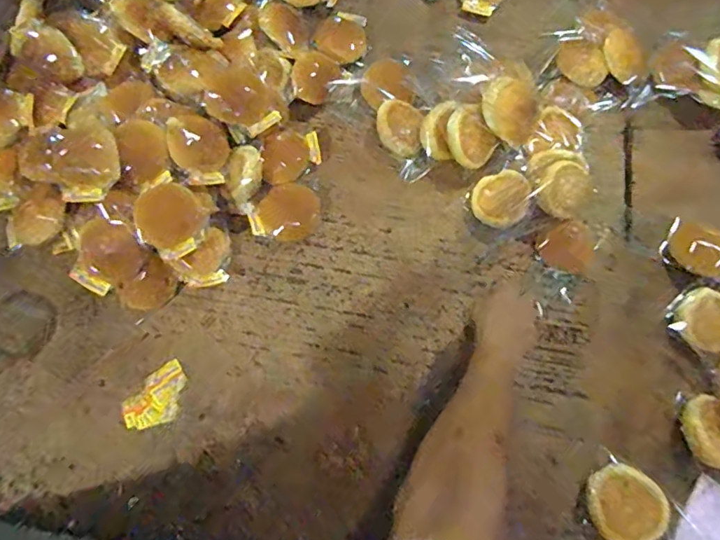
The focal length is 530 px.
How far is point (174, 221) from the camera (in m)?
0.751
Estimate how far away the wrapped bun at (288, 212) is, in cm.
83.2
